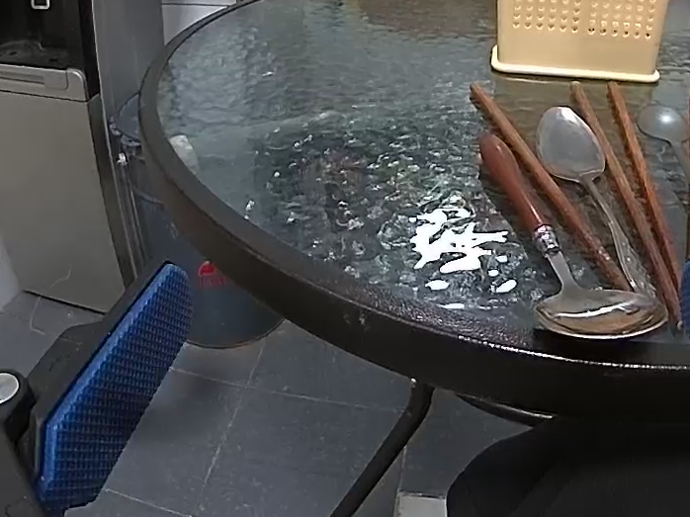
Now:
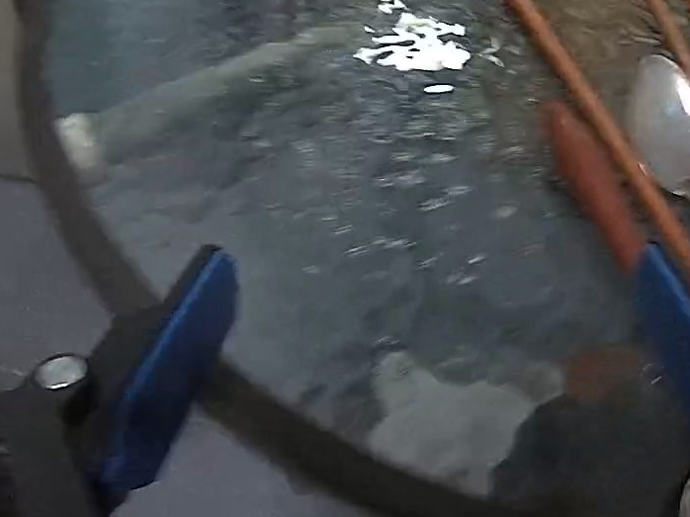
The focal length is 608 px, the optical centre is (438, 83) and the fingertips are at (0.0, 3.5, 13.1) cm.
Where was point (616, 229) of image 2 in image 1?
[525, 206]
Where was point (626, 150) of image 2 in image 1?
[534, 160]
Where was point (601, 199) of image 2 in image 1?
[516, 189]
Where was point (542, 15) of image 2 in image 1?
[494, 101]
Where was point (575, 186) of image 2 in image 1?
[500, 186]
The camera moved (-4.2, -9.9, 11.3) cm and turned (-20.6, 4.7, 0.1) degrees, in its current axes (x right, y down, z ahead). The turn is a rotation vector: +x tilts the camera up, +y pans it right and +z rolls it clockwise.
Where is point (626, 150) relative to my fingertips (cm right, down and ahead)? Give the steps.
Match in image 1: (534, 160)
Lens distortion: small
With the camera's turn undone = (534, 160) rotated by (20.6, -4.7, -0.1) degrees = (484, -62)
Parallax in y = -62 − 150 = -212 px
Pixels from centre = -62 − 83 = -145 px
Depth = (focal length × move down − pixels from centre × move ahead) ÷ parallax = (608 × (-9.9) − (-145) × 11.3) ÷ (-212) = (-6019.2 − (-1638.5)) ÷ (-212) = -4380.7 ÷ (-212) = 20.7 cm
Right of the camera ≈ 6.6 cm
Down from the camera ≈ 2.4 cm
From the fingertips = (right, down, depth) − fingertips = (6.6, 2.4, 20.7) − (0.0, 3.5, 13.1) = (6.6, -1.1, 7.6) cm
Between the fingers? no
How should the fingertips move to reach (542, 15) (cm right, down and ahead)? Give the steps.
Match in image 1: (494, 101)
Lens distortion: small
With the camera's turn undone = (494, 101) rotated by (20.6, -4.7, -0.1) degrees = (445, -125)
Parallax in y = -125 − 15 = -140 px
Pixels from centre = -125 − 83 = -208 px
Depth = (focal length × move down − pixels from centre × move ahead) ÷ parallax = (608 × (-9.9) − (-208) × 11.3) ÷ (-140) = (-6019.2 − (-2350.4)) ÷ (-140) = -3668.8 ÷ (-140) = 26.2 cm
Right of the camera = (x − centre x) × depth ÷ focal length = (542 − 438) × 26.2 ÷ 608 = 4.5 cm
Down from the camera = (y − centre y) × depth ÷ focal length = (15 − 83) × 26.2 ÷ 608 = -2.9 cm
From the fingertips = (right, down, depth) − fingertips = (4.5, -2.9, 26.2) − (0.0, 3.5, 13.1) = (4.5, -6.4, 13.1) cm
Between the fingers? no
